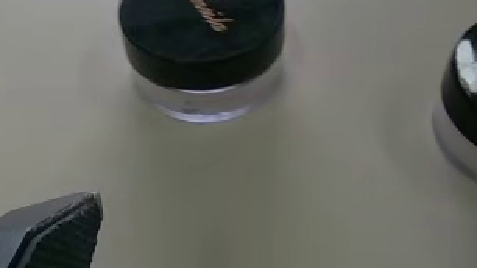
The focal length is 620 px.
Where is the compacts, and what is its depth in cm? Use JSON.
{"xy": [204, 25], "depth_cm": 18.9}
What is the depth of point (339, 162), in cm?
18.6
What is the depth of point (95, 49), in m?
0.218
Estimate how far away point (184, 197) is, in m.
0.180
